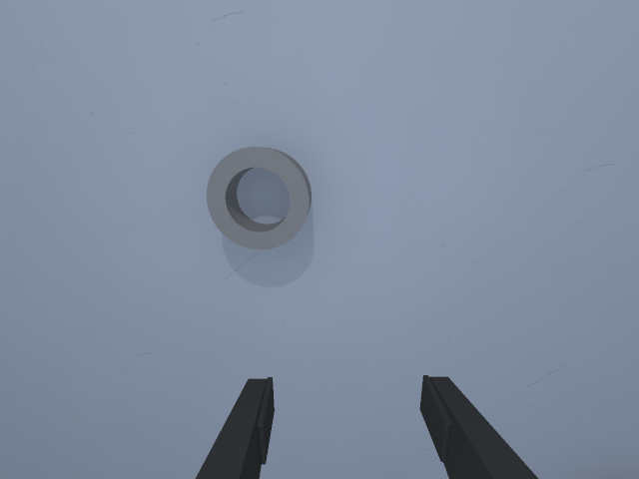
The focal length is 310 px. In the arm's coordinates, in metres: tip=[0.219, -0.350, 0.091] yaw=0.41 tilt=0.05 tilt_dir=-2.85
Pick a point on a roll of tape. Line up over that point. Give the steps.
Roll of tape: at (234, 214)
Where the gripper would land: (339, 278)
Gap right in the image ≈ -0.055 m
Gap up in the image ≈ 0.040 m
Image right, in the arm's axes = (cos(yaw), sin(yaw)) = (cos(0.41), sin(0.41)) = (0.917, 0.399)
Image up, in the arm's axes = (-sin(yaw), cos(yaw)) = (-0.399, 0.917)
Move = gap right × image right + gap up × image up = -0.055 × (0.917, 0.399) + 0.040 × (-0.399, 0.917) = (-0.066, 0.015) m
Goal = tip + move = (0.219, -0.350) + (-0.066, 0.015) = (0.153, -0.335) m
Distance to move = √((-0.066)² + 0.015²) = 0.068 m
Lined up before moving (within 0.02 m)? 0.068 ≥ 0.02, so no
